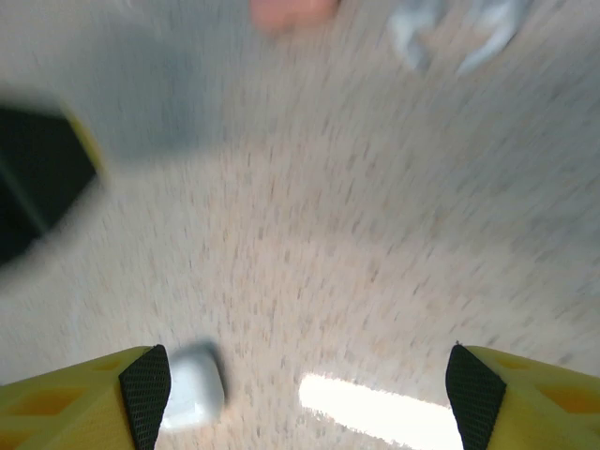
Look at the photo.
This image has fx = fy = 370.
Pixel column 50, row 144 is 4.4 inches above the countertop.
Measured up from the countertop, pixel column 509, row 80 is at 0.0 inches.
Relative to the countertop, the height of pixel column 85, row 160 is 3.9 inches.
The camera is 7.0 inches above the countertop.
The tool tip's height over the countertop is 3.8 inches.
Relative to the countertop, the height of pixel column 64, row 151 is 4.2 inches.
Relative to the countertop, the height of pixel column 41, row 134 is 4.5 inches.
